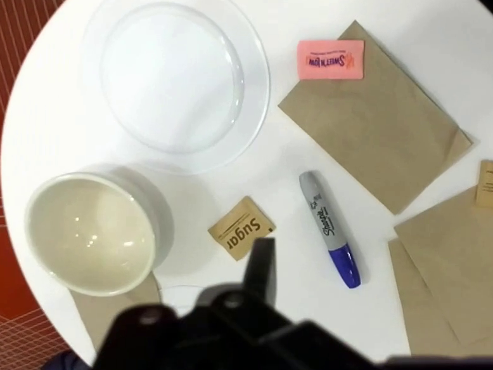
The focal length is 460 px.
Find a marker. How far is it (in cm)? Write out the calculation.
Pixel: (323, 217)
Edges: (306, 172), (355, 287)
Apparent size = √((355 - 306)² + (287 - 172)²) = 125 px
Actual size ≈ 13.7 cm
Depth = focal length · actual size / apparent size = 460 · 13.7 / 125 = 50.4 cm
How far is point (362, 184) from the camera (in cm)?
47.7
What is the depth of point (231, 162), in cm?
48.2
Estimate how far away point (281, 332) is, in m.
0.096
